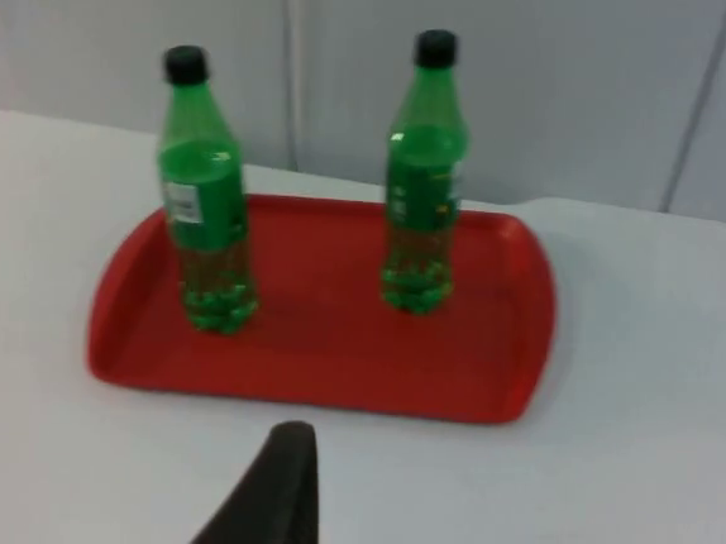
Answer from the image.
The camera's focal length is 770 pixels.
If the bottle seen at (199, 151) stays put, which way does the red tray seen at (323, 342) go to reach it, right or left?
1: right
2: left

2

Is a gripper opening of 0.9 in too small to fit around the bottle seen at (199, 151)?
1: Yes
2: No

1

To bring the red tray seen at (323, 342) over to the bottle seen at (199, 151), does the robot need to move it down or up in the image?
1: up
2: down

1

